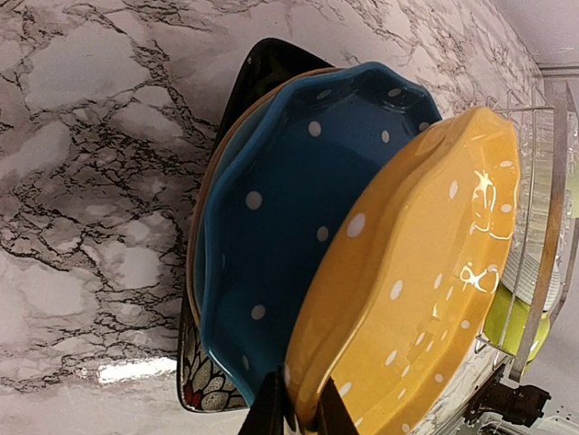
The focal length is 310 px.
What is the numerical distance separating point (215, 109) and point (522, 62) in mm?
590

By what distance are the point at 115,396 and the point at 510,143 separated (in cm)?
24.3

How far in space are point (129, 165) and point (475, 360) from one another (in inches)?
22.39

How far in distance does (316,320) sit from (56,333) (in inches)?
5.15

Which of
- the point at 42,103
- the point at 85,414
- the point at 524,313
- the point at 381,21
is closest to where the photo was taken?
the point at 42,103

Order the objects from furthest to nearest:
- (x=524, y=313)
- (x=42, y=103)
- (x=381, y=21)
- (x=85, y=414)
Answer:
(x=524, y=313) → (x=381, y=21) → (x=85, y=414) → (x=42, y=103)

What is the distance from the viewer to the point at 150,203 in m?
0.135

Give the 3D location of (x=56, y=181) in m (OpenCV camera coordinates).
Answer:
(-0.102, -0.016, 0.110)

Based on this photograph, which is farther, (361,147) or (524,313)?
(524,313)

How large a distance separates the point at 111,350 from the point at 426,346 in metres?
0.176

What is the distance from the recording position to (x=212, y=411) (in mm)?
135

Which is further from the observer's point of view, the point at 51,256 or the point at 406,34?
the point at 406,34

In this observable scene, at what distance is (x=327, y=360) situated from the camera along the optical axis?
0.218 ft

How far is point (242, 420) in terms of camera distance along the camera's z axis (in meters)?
0.180

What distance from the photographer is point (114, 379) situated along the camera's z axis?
13.2 centimetres

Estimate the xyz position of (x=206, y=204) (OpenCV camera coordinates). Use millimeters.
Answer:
(-28, -4, 103)

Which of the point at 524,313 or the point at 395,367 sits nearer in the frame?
the point at 395,367

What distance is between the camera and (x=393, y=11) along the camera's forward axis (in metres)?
0.207

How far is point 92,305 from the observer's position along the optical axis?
124 mm

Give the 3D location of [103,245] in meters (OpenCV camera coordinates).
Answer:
(-0.086, 0.012, 0.125)

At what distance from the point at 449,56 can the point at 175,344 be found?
13.45 inches

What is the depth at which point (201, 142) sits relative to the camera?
0.145 m

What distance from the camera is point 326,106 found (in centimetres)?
13.5
